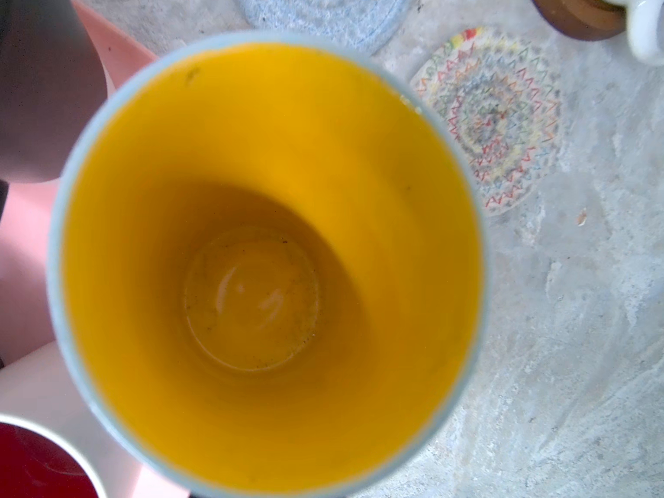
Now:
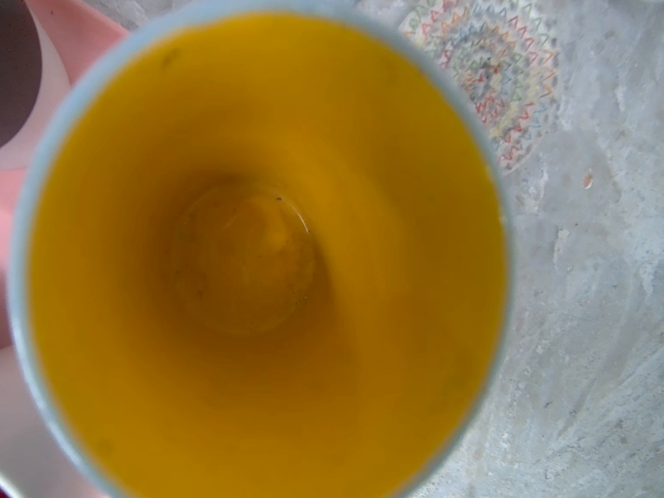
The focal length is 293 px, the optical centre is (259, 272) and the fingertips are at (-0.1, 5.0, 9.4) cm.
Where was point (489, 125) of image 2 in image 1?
[493, 166]
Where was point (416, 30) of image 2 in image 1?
[432, 77]
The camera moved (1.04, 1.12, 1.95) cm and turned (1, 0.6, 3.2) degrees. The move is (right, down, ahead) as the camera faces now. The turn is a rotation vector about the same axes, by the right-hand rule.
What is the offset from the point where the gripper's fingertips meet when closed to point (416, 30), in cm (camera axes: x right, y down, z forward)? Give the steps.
Match in image 1: (432, 77)
Lens distortion: small
Without the rotation = (432, 77) rotated by (-1, -0.6, -3.2) degrees = (415, 76)
Shift in y = 76 - 30 = 46 px
Pixels from centre = 76 - 272 = -196 px
Depth = (focal length * move down - pixels from centre * move ahead) / shift = (293 * 1.12 - (-196) * 1.95) / 46 = (328.16 - (-382.2)) / 46 = 710.36 / 46 = 15.4 cm
Right of the camera: about 8.3 cm
Down from the camera: about -12.0 cm
From the fingertips = (right, down, depth) - fingertips = (8.3, -12.0, 15.4) - (-0.1, 5.0, 9.4) = (8.4, -17.0, 6.0) cm
Between the fingers? no
